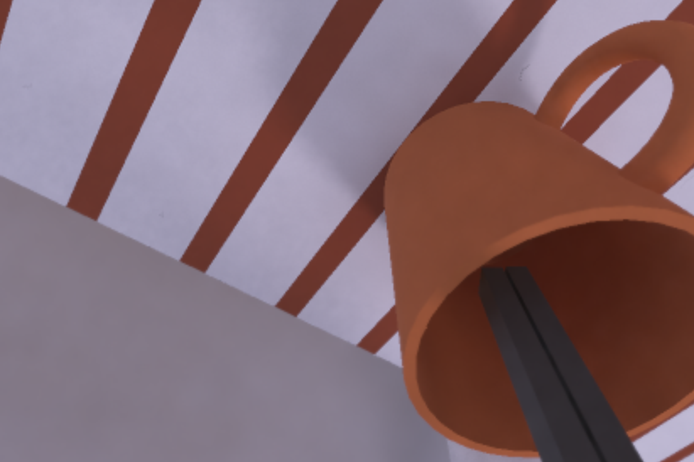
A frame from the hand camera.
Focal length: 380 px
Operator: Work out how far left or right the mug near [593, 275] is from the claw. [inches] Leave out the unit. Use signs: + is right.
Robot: 1.8
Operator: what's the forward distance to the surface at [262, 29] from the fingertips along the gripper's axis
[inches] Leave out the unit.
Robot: 2.5
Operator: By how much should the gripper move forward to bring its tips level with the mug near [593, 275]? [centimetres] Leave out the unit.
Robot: 2.5
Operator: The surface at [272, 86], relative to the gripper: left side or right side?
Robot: left
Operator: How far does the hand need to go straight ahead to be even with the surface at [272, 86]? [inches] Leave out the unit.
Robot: 2.5
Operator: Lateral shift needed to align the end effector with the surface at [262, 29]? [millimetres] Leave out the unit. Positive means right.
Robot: -77
